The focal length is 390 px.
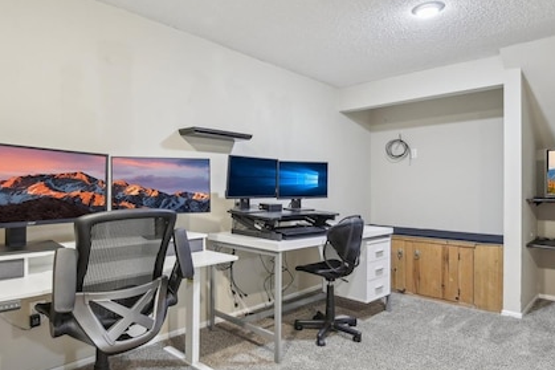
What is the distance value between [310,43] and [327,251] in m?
1.76

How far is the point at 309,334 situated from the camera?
3123 mm

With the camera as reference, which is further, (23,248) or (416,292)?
(416,292)

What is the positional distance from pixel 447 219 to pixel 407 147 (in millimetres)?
969

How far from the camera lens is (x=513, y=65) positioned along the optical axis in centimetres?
368

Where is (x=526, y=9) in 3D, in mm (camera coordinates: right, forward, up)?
(1706, 2860, 1201)

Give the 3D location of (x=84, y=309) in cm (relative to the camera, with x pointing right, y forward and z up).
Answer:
(-84, 165, -54)

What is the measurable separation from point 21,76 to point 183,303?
1959 millimetres

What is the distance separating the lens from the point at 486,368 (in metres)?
2.64

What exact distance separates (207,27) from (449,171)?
317cm

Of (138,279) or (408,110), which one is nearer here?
(138,279)

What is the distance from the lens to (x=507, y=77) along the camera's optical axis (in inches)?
147

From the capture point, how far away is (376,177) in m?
5.24

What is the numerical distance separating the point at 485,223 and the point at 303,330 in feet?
8.18

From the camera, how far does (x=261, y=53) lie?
364cm

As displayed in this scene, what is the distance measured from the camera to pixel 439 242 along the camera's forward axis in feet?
13.5

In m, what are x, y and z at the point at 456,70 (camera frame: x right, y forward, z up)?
(1.74, 4.02, 1.11)

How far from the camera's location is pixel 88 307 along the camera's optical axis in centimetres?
166

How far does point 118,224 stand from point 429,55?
3.26 m

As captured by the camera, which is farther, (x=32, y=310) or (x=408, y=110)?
(x=408, y=110)

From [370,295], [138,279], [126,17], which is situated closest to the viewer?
[138,279]

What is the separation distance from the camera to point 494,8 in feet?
9.30

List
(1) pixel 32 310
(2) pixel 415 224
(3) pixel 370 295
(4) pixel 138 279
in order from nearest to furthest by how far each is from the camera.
(4) pixel 138 279, (1) pixel 32 310, (3) pixel 370 295, (2) pixel 415 224
